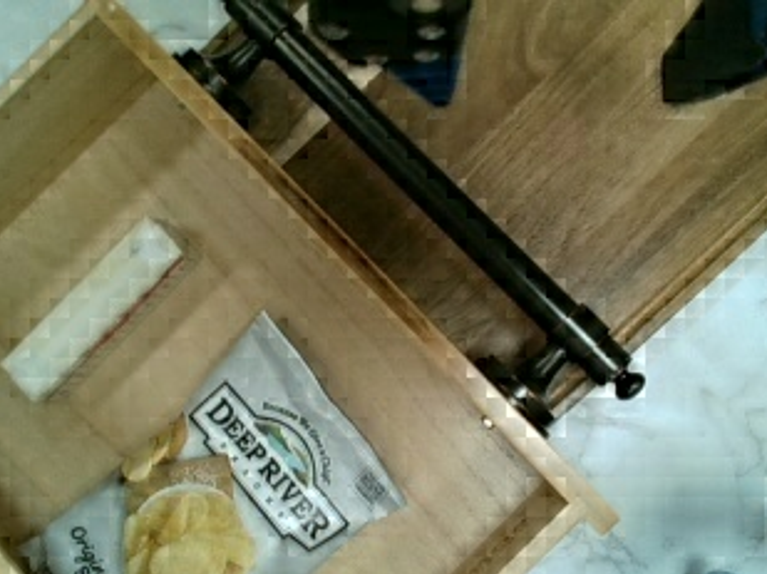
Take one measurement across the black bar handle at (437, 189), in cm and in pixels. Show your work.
Actual size ≈ 2.0 cm
Edge pixels: (420, 208), (448, 179)
Size in pixels = √((448 − 420)² + (208 − 179)²) = 40 px
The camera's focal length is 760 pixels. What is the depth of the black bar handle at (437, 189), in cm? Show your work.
Distance from the camera = focal length × actual size / size in pixels = 760 × 2.0 / 40 = 38.0 cm
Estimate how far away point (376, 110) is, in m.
0.394
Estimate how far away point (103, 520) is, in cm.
40.6
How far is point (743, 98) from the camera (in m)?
0.440
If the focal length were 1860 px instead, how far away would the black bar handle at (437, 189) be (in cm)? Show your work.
Distance from the camera = focal length × actual size / size in pixels = 1860 × 2.0 / 40 = 93.0 cm
